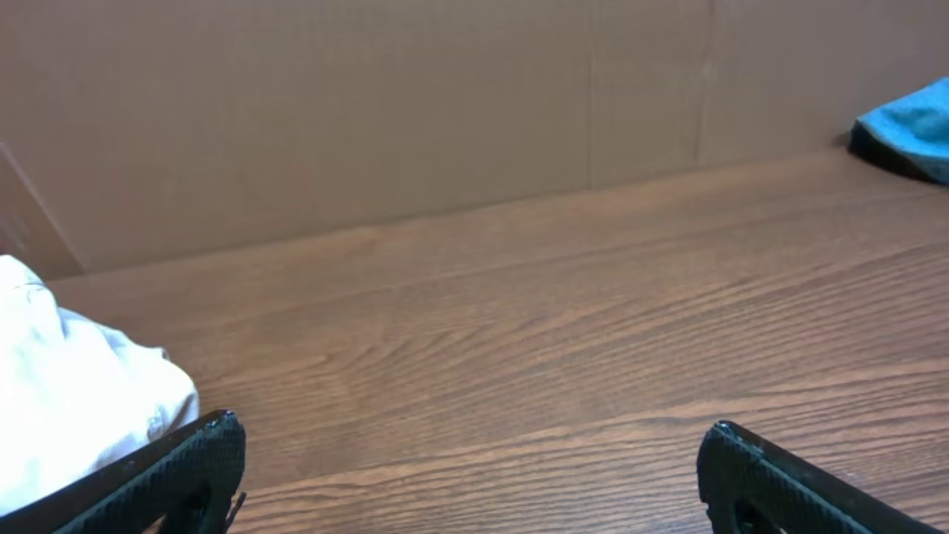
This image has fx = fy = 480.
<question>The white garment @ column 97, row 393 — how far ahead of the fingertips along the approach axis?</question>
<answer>130 mm in the pointing direction.</answer>
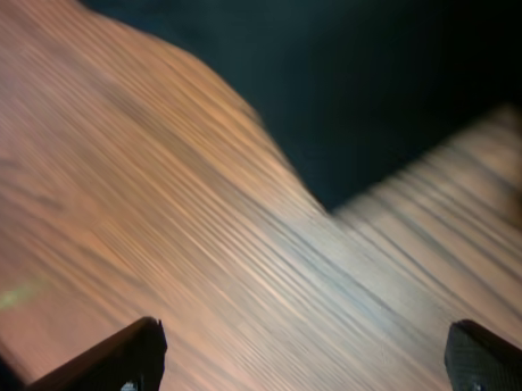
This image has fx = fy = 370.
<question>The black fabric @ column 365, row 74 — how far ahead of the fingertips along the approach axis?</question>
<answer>61 mm in the pointing direction.</answer>
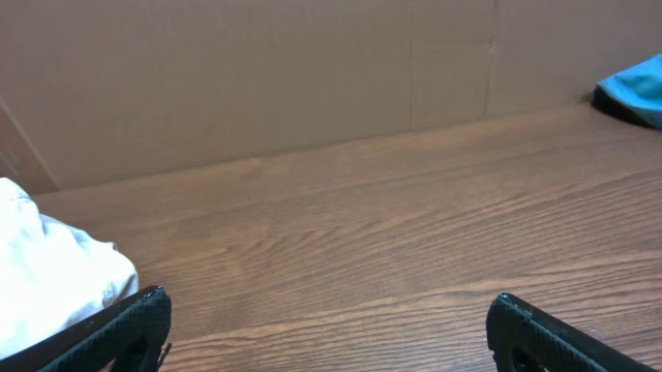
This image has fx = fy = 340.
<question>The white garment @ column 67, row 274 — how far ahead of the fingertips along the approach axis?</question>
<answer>130 mm in the pointing direction.</answer>
